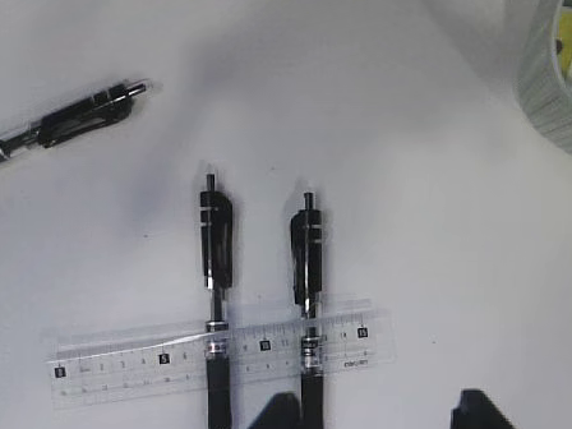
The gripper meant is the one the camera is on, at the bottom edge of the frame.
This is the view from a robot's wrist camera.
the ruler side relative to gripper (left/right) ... left
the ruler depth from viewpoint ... 31.9 cm
